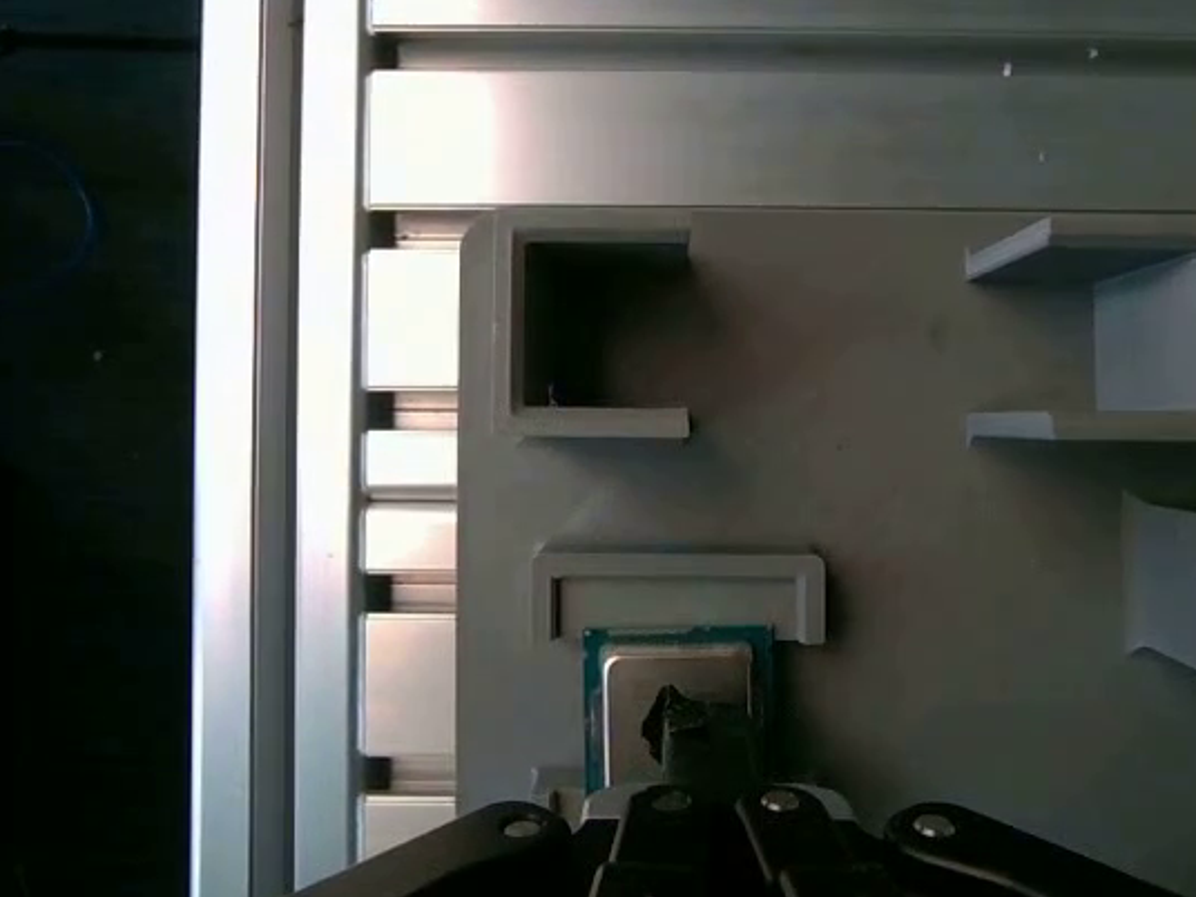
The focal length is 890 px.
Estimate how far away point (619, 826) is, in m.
0.107
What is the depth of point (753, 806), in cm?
11.7
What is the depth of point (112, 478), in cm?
104.5
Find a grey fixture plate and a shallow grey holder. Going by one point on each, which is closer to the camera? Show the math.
Grey fixture plate: pixel (826, 344), depth: about 18.7 cm
Shallow grey holder: pixel (1163, 344), depth: about 16.3 cm
Comparison: 16.3 < 18.7
Closer: shallow grey holder
